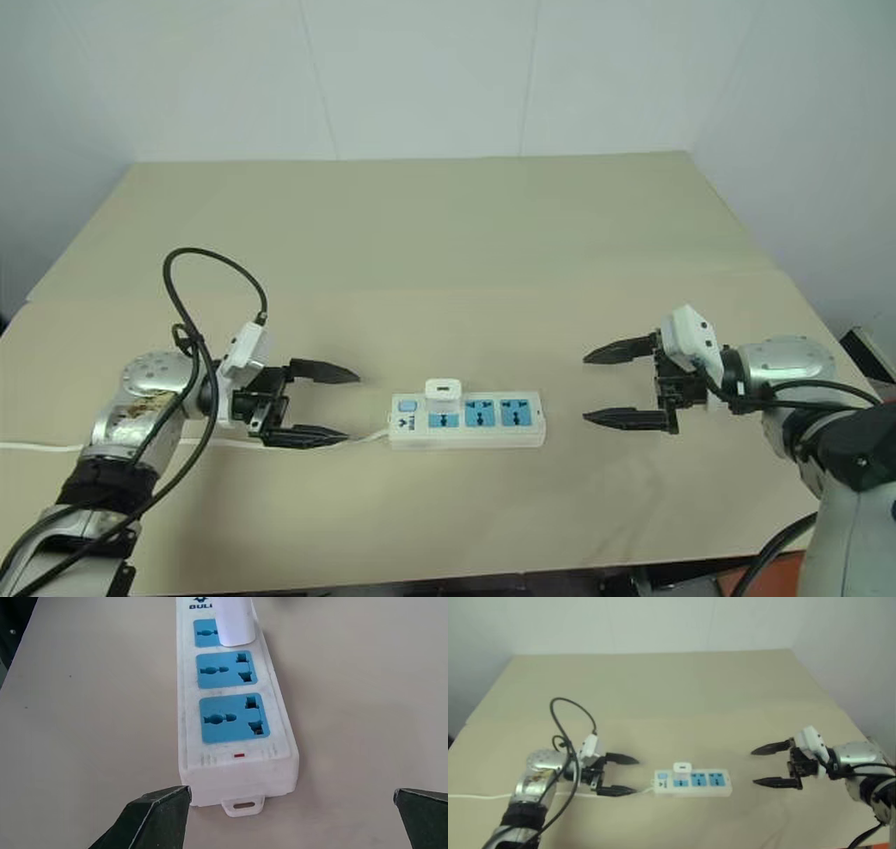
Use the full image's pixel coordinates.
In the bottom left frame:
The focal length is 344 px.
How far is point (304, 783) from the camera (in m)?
0.201
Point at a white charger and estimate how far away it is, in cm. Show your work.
Location: (230, 598)
Endpoints: (211, 603), (250, 597)
Span in pixels = √((250 - 211)² + (603 - 597)²) = 39 px
Physical span ≈ 2.3 cm
Distance = focal length × physical span / span in pixels = 344 × 2.3 / 39 = 20.3 cm
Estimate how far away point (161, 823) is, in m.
0.077
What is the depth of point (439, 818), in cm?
8.0
